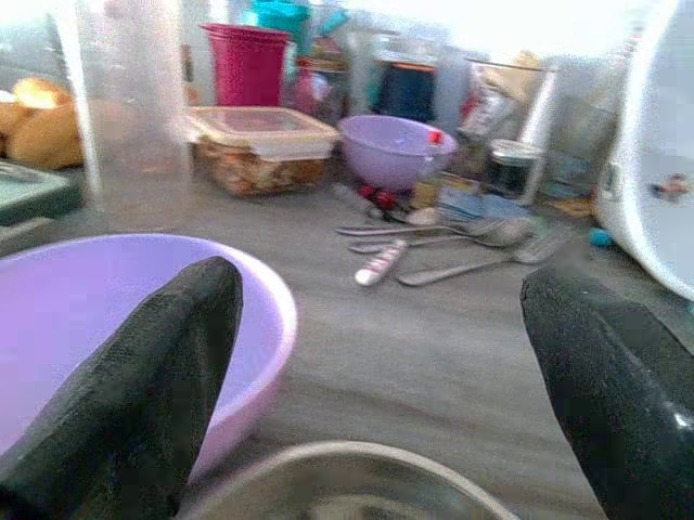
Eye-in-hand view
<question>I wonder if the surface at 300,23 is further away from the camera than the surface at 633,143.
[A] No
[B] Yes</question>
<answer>B</answer>
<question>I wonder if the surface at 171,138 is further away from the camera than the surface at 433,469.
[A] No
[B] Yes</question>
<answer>B</answer>
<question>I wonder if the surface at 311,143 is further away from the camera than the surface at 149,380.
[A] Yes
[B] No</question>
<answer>A</answer>
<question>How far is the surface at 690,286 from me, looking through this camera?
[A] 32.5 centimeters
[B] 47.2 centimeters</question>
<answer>A</answer>
